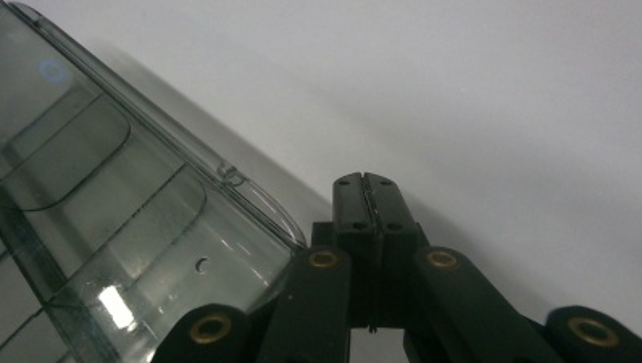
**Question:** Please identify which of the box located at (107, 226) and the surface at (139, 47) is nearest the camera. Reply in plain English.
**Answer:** Of the box located at (107, 226) and the surface at (139, 47), the one in front from the camera's view is the box located at (107, 226).

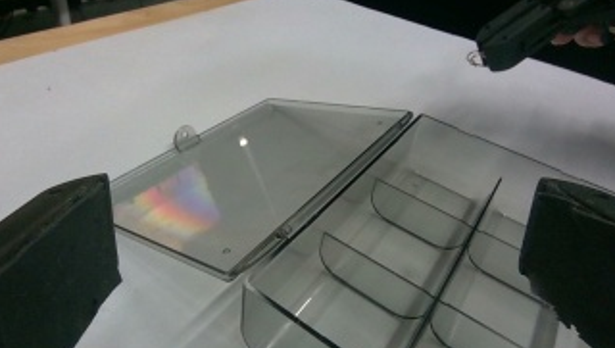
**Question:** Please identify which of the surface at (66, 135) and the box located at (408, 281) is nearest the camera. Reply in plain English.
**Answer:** Of the surface at (66, 135) and the box located at (408, 281), the one in front from the camera's view is the box located at (408, 281).

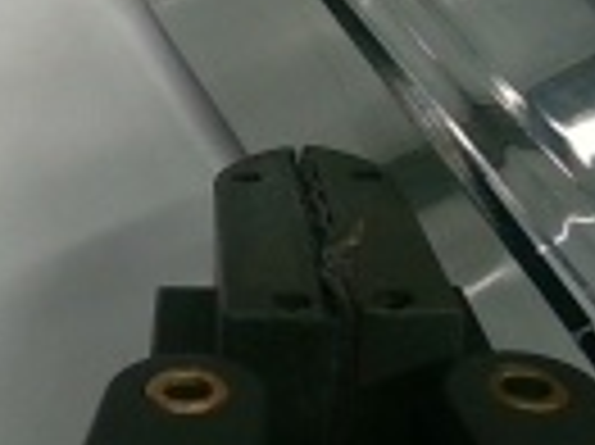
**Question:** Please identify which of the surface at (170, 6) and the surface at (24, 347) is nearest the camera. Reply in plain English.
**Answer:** Of the surface at (170, 6) and the surface at (24, 347), the one in front from the camera's view is the surface at (24, 347).

